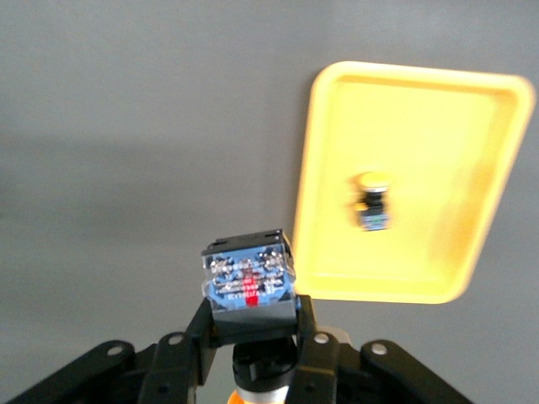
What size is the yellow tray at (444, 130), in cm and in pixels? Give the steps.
Actual size ≈ 26.9 cm
Opposite edges: (300, 177), (500, 194)
Apparent size = √((500 - 300)² + (194 - 177)²) = 201 px
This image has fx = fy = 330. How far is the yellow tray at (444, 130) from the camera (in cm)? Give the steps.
Depth = focal length · actual size / apparent size = 330 · 26.9 / 201 = 44.2 cm
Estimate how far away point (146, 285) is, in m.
0.516
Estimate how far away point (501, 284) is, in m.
0.526
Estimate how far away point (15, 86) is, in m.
0.397
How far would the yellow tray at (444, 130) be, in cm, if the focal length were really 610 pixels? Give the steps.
Depth = focal length · actual size / apparent size = 610 · 26.9 / 201 = 81.6 cm
